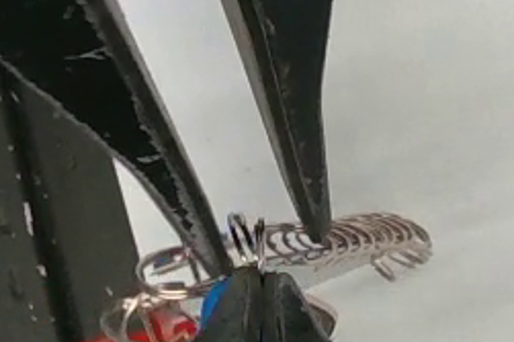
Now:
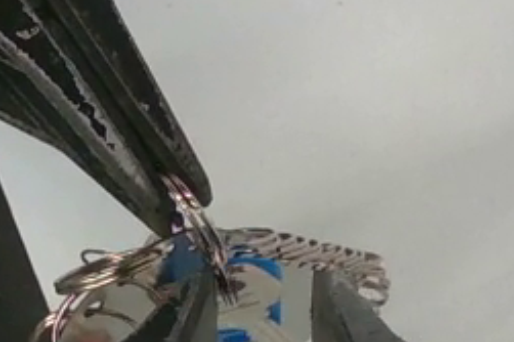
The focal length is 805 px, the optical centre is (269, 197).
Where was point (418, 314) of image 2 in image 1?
[474, 182]
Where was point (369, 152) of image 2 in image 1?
out of view
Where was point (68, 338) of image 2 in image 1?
moved
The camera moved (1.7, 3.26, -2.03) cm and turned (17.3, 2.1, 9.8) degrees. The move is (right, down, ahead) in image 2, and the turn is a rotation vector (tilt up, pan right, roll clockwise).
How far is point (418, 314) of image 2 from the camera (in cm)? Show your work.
In image 1: (474, 182)
Lens distortion: small
With the camera's turn undone = (474, 182) rotated by (-17.3, -2.1, -9.8) degrees = (465, 395)
Parallax in y = 395 - 314 = 81 px
Pixels from centre = 395 - 197 = 198 px
Depth = (focal length * move down - pixels from centre * move ahead) / parallax = (805 * 3.26 - 198 * (-2.03)) / 81 = (2624.3 - (-401.94)) / 81 = 3026.24 / 81 = 37.4 cm
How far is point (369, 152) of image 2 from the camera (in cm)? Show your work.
In image 1: out of view, so can't triangulate
Depth by eye ~ 41.8 cm
